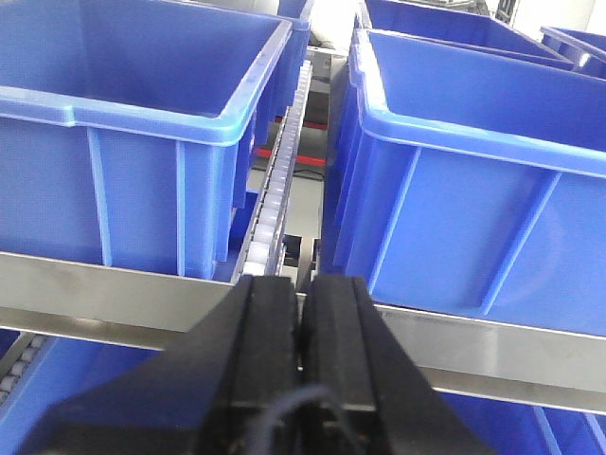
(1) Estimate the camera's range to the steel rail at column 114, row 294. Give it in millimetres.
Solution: Around 408 millimetres.
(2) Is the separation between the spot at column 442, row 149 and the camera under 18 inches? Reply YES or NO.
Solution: YES
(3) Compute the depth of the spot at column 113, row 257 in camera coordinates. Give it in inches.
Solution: Close to 15.7 inches.
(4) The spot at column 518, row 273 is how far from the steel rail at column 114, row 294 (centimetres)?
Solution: roughly 33.8 centimetres
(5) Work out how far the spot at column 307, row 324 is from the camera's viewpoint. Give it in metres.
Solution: It's 0.102 metres away.
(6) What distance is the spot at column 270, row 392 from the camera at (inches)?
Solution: Its depth is about 3.1 inches.
